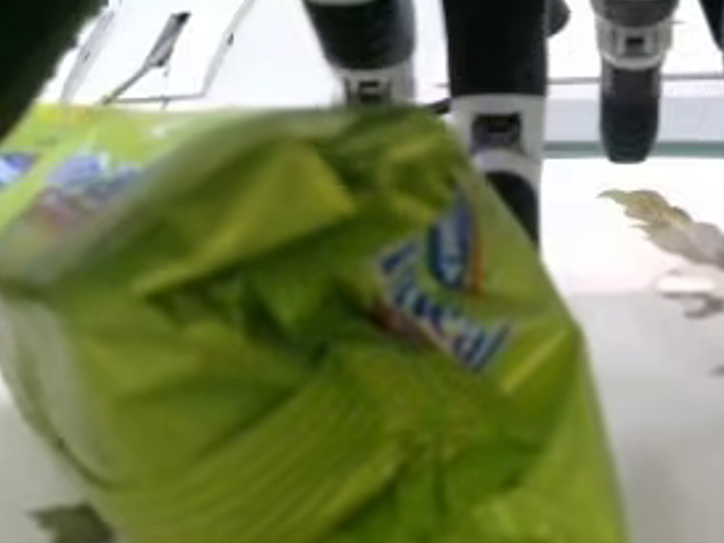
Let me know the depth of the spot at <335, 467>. Roughly 0.092m
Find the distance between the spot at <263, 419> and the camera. Roughly 0.090m
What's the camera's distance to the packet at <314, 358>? Roughly 0.091m
